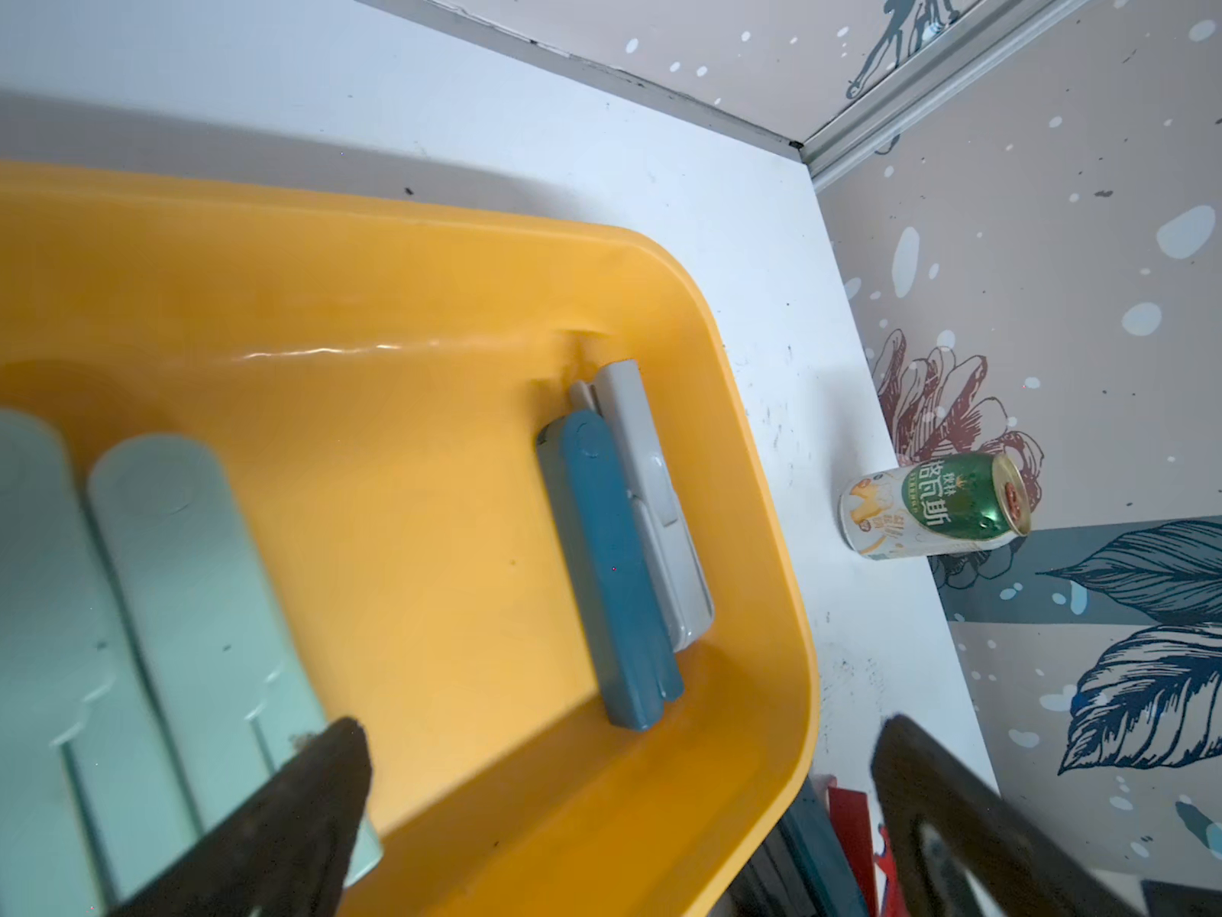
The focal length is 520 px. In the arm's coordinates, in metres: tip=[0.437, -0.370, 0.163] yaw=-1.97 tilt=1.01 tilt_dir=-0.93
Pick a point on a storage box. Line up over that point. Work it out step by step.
Storage box: at (727, 465)
Going straight down, the gripper lands at: (392, 695)
Error right in the picture ~ 0.134 m
Error up in the picture ~ 0.098 m
Picture right, in the arm's axes = (cos(yaw), sin(yaw)) = (cos(-1.97), sin(-1.97)) = (-0.389, -0.921)
Picture up, in the arm's axes = (-sin(yaw), cos(yaw)) = (0.921, -0.389)
Move = error right * picture right + error up * picture up = 0.134 * (-0.389, -0.921) + 0.098 * (0.921, -0.389) = (0.038, -0.162) m
Target = tip + move = (0.437, -0.370) + (0.038, -0.162) = (0.475, -0.532) m
Distance to move = sqrt(0.038**2 + (-0.162)**2) = 0.166 m
Lined up already (within 0.02 m)? 0.166 >= 0.02, so no
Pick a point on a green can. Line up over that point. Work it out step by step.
Green can: at (936, 509)
Going straight down, the gripper lands at: (392, 695)
Error right in the picture ~ 0.328 m
Error up in the picture ~ 0.100 m
Picture right, in the arm's axes = (cos(yaw), sin(yaw)) = (cos(-1.97), sin(-1.97)) = (-0.389, -0.921)
Picture up, in the arm's axes = (-sin(yaw), cos(yaw)) = (0.921, -0.389)
Move = error right * picture right + error up * picture up = 0.328 * (-0.389, -0.921) + 0.100 * (0.921, -0.389) = (-0.035, -0.341) m
Target = tip + move = (0.437, -0.370) + (-0.035, -0.341) = (0.402, -0.711) m
Distance to move = sqrt((-0.035)**2 + (-0.341)**2) = 0.343 m
Lined up already (within 0.02 m)? 0.343 >= 0.02, so no
